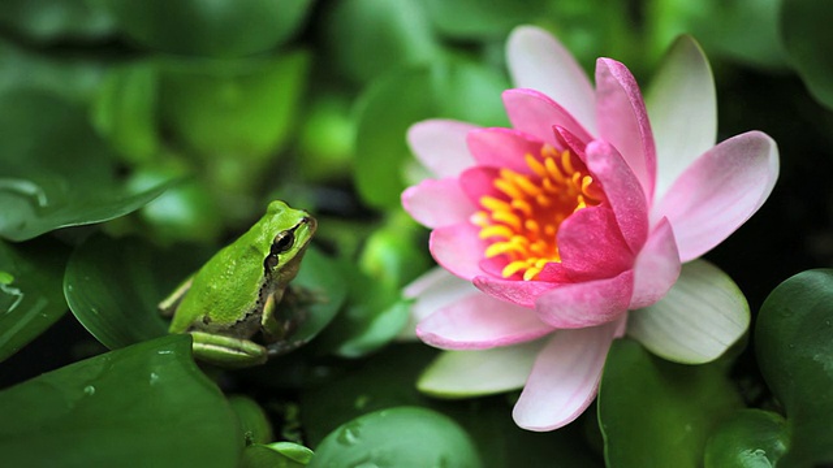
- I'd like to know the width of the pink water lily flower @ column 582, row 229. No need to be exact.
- 8 cm
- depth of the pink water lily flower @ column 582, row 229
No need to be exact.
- 21 cm
